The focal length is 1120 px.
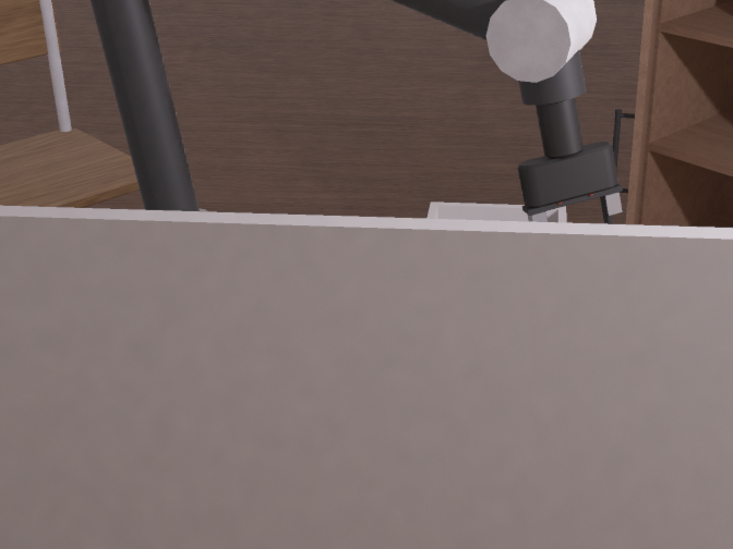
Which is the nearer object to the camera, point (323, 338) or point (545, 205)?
point (323, 338)

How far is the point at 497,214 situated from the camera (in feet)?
5.45

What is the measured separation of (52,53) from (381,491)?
77.59 inches

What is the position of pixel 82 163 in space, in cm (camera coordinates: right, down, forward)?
(-64.5, -25.2, 256.4)

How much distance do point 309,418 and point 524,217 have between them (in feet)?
2.55

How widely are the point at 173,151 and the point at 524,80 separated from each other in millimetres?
466

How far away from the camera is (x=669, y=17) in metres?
2.28

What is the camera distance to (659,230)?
2.797 ft

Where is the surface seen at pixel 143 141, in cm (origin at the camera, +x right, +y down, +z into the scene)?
(-26.4, -15.9, 133.8)

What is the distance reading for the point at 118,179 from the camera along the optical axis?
2.48 metres

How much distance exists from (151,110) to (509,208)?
1.892 feet

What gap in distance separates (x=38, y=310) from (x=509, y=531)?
0.45m

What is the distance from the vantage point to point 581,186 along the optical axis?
1149 mm

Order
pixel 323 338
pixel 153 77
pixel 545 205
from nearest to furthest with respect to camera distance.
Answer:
pixel 323 338, pixel 545 205, pixel 153 77

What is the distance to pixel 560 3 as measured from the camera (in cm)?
106.1

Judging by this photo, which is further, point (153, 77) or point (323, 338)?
point (153, 77)

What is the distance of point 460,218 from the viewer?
167.2 cm

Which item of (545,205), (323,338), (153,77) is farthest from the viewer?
(153,77)

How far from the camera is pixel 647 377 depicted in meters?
0.90

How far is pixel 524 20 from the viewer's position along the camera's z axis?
3.508 feet

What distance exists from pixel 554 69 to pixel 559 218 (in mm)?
559

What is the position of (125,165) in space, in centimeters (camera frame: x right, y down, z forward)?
(-54.4, -24.8, 255.1)
